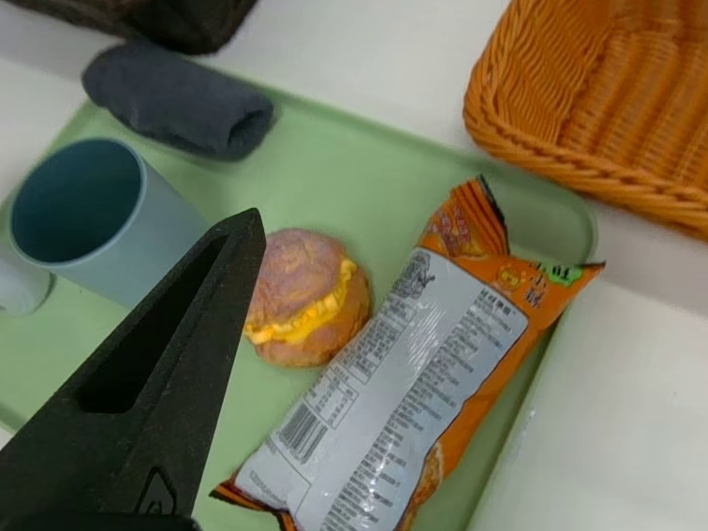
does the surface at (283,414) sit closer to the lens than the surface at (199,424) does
nope
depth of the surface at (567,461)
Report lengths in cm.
30 cm
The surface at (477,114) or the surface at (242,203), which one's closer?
the surface at (477,114)
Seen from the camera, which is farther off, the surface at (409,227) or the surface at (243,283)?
the surface at (409,227)
